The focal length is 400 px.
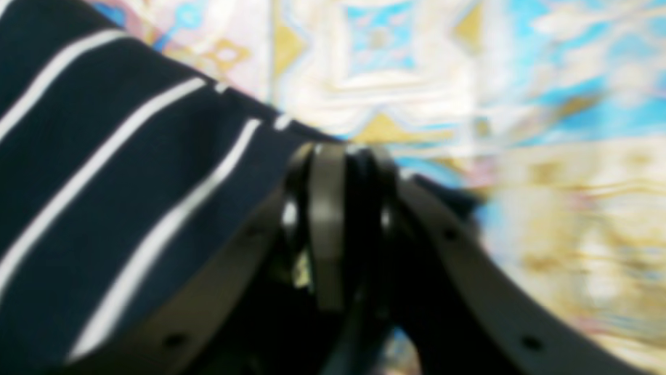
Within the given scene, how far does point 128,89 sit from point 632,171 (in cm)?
19.0

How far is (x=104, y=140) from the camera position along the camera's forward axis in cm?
15.9

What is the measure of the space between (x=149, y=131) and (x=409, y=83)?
0.101 m

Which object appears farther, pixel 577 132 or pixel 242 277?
pixel 577 132

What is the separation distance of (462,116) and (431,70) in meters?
0.021

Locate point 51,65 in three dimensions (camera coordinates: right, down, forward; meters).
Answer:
(-0.111, -0.048, 0.162)

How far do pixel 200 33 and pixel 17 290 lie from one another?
124 millimetres

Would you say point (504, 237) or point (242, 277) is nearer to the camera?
point (242, 277)

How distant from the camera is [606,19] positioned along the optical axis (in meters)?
0.138

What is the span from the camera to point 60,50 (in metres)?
0.162

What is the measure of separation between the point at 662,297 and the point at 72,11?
0.812 ft

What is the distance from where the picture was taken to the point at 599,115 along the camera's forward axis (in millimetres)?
138

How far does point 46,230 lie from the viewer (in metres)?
0.160

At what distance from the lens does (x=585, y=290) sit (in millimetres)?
137

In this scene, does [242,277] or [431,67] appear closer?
[242,277]

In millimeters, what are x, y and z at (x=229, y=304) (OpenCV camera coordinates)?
(-17, 19, 66)

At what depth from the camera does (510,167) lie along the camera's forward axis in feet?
0.463

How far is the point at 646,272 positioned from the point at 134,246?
7.33 inches

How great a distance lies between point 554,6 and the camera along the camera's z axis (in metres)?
0.141

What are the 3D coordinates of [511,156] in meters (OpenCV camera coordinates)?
(0.065, -0.011, 0.141)

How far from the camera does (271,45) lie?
0.504ft
